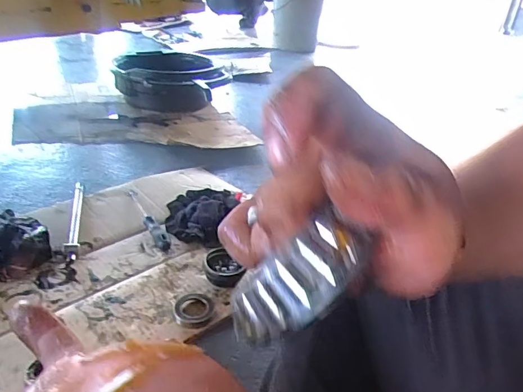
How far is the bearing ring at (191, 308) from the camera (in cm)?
67.1
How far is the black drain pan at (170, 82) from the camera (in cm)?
153.1
